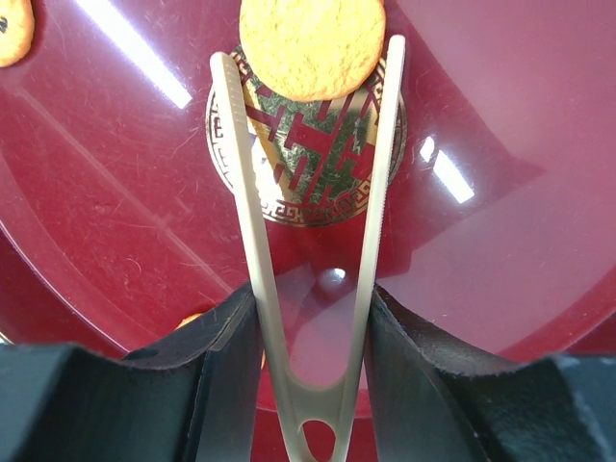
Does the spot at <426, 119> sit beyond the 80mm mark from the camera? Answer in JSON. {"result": true}
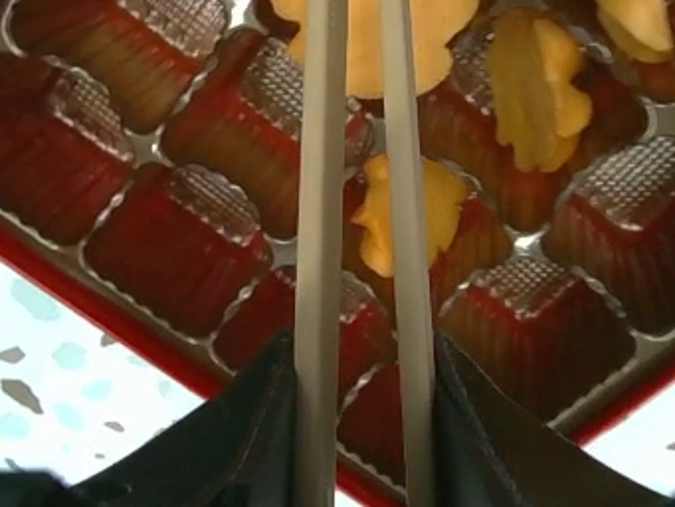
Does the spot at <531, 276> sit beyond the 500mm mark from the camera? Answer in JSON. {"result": false}
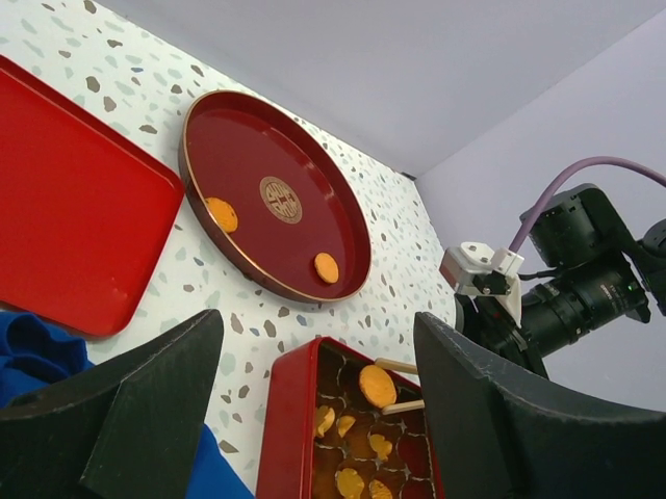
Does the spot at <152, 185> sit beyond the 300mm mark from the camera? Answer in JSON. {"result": true}
